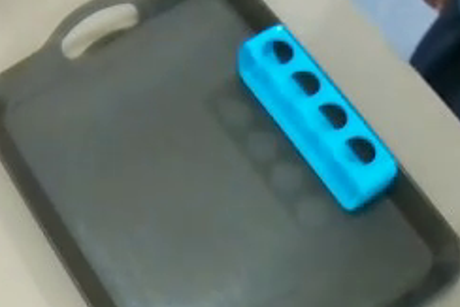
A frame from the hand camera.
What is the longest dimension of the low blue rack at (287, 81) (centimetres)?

I make the low blue rack at (287, 81) about 17.3 cm.

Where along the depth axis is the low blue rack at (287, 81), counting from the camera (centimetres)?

It's roughly 57.2 cm from the lens.

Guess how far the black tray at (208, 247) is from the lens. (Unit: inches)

The black tray at (208, 247) sits about 22.8 in away.

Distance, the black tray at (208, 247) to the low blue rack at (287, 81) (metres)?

Best guess: 0.155 m.

